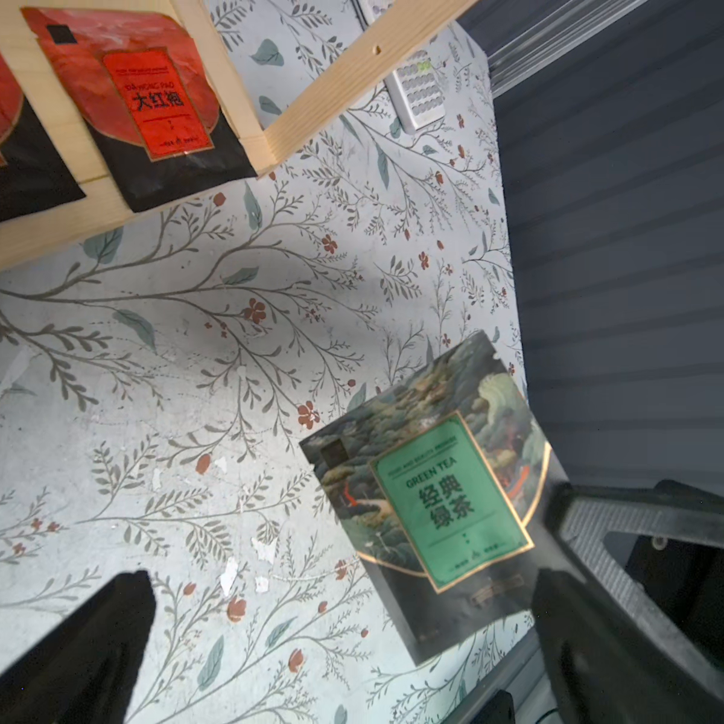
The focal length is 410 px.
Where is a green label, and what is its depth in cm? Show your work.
Location: (444, 493)
Edges: (404, 528), (494, 479)
Size in pixels = sqrt((494 - 404)^2 + (528 - 479)^2) = 102 px
Real size ≈ 3.5 cm
Distance = focal length * real size / size in pixels = 410 * 3.5 / 102 = 14.1 cm
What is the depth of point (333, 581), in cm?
28.0
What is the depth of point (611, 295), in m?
0.525
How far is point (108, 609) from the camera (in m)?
0.080
